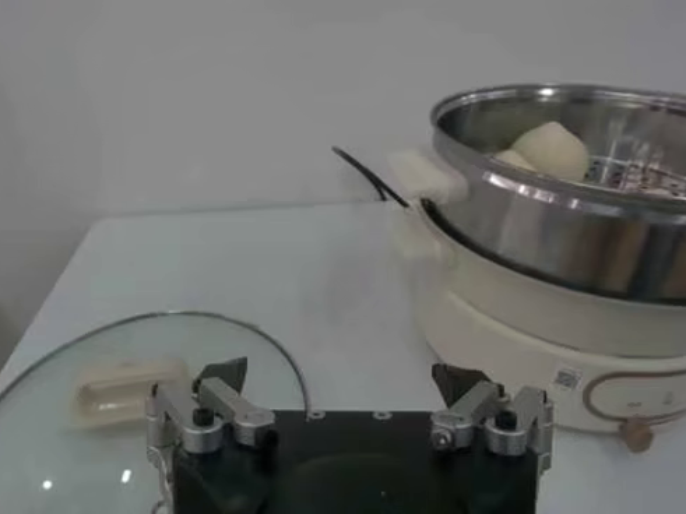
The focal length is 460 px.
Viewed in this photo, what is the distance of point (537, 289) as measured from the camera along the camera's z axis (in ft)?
1.151

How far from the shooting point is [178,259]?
1.978 ft

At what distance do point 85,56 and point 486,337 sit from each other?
0.579m

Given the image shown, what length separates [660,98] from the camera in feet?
1.530

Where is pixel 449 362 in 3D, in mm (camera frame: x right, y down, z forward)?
(102, 102, 452)

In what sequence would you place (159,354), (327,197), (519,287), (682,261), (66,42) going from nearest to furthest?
1. (682,261)
2. (519,287)
3. (159,354)
4. (66,42)
5. (327,197)

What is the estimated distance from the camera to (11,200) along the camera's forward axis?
637mm

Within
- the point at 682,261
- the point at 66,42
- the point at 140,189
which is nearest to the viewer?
the point at 682,261

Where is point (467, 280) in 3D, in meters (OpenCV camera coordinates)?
(0.104, 0.019, 0.393)

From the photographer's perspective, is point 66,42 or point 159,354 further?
point 66,42

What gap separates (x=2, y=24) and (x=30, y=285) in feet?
1.267

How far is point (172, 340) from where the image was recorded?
0.465 m

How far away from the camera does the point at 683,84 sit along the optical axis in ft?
2.419

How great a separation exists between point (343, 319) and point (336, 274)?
8.5 cm

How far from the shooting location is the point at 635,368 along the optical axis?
1.178 ft

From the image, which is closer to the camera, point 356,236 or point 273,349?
point 273,349

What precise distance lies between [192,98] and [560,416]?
570 millimetres

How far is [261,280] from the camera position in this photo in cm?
57.5

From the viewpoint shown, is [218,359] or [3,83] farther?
[3,83]

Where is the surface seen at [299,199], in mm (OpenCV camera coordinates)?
(-70, -92, 730)

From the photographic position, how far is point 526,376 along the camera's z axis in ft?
1.281

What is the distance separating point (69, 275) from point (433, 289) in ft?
1.466

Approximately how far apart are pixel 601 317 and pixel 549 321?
0.114 feet
